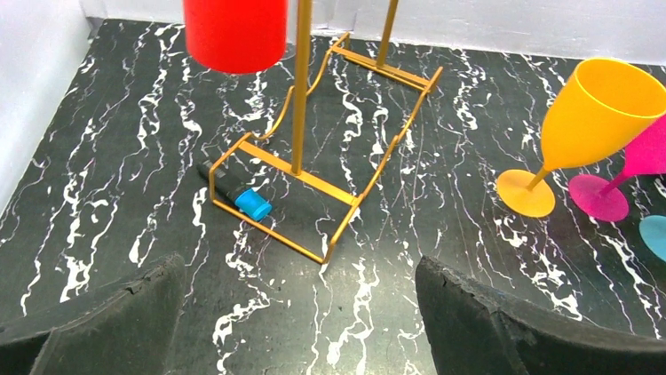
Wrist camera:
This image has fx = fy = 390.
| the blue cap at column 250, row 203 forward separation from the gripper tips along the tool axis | 7.8 inches. |
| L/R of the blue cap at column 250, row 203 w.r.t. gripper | Left. |
